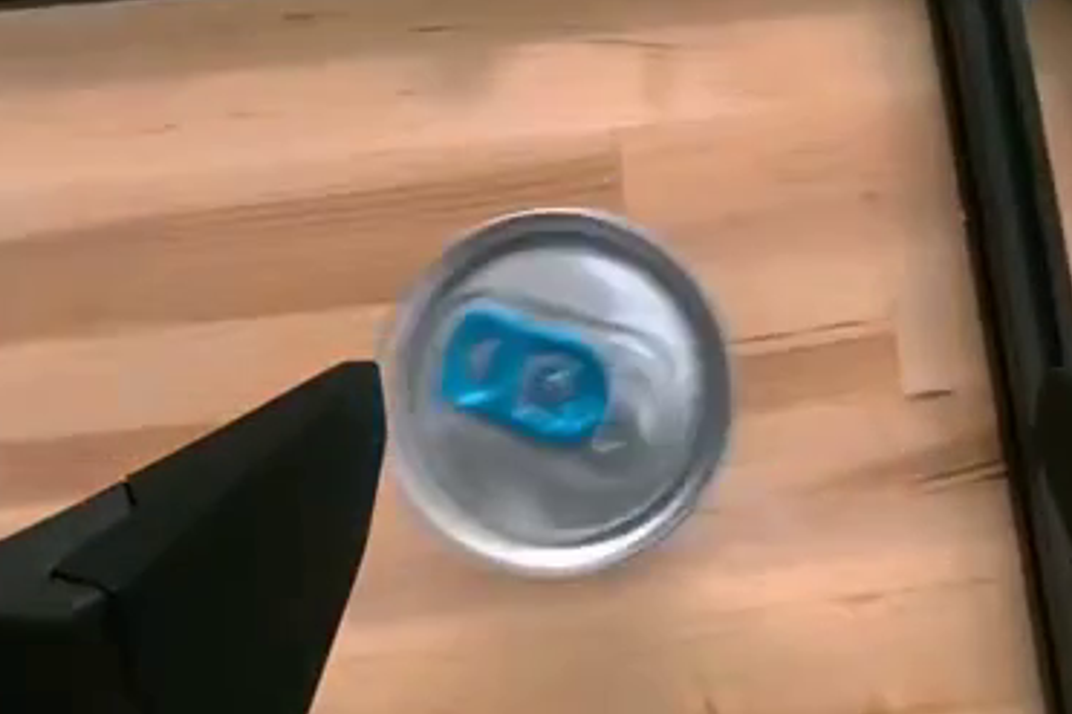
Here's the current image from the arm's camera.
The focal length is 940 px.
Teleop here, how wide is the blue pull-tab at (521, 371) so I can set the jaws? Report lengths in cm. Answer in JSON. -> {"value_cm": 1.6}
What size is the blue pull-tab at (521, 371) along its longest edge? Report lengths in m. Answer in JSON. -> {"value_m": 0.024}
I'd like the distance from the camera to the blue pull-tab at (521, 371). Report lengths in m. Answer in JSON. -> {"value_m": 0.135}
